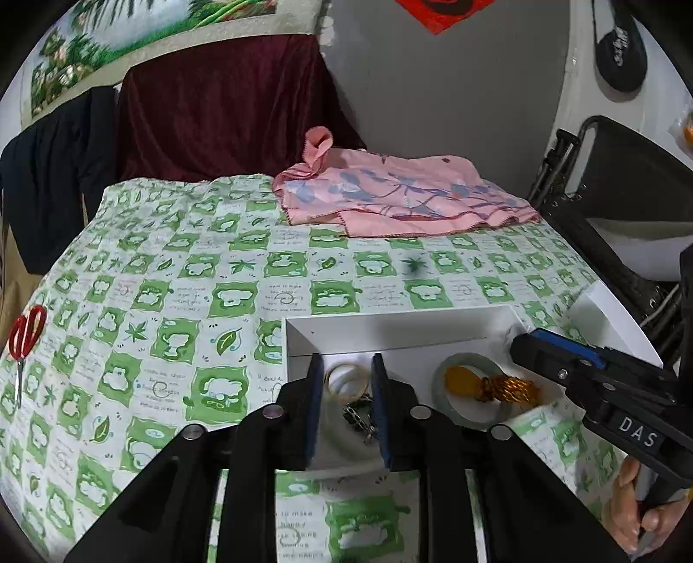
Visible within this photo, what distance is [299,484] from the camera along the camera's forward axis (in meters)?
0.127

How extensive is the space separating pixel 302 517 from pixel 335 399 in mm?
83

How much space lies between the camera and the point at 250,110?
14.40 inches

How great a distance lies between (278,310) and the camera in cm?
22.4

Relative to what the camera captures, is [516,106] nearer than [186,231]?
No

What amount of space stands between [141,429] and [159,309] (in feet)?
0.384

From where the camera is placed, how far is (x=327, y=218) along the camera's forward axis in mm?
328

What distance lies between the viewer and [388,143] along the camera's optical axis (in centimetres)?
63.0

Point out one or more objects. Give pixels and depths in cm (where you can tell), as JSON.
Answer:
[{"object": "white cardboard box", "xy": [390, 334], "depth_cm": 19.2}, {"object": "dark chain", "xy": [360, 418]}, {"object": "maroon velvet drape", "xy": [225, 104], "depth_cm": 35.0}, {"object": "pale green bangle", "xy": [470, 396]}, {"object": "crumpled pink floral cloth", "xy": [390, 195], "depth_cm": 39.5}, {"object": "thin gold ring", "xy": [345, 381]}]

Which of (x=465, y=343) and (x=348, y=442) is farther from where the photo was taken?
(x=465, y=343)

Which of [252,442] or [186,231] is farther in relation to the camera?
[186,231]

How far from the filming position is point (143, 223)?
0.309 metres

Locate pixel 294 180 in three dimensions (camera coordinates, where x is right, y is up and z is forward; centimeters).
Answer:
(-8.6, 18.3, 39.4)

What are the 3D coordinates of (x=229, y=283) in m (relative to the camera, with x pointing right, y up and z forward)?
(-0.114, 0.011, 0.240)

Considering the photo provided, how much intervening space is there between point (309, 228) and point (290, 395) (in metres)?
0.260

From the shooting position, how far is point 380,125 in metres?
0.594

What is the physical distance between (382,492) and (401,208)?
32.1cm

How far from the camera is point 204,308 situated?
214 millimetres
